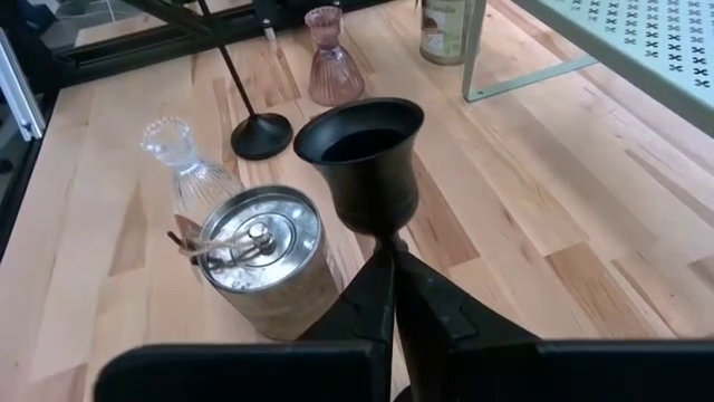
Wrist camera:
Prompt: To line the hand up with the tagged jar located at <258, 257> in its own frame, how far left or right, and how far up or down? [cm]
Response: left: 7.2, then down: 4.8

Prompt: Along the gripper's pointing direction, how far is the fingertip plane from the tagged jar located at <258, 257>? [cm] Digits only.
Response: 8.8

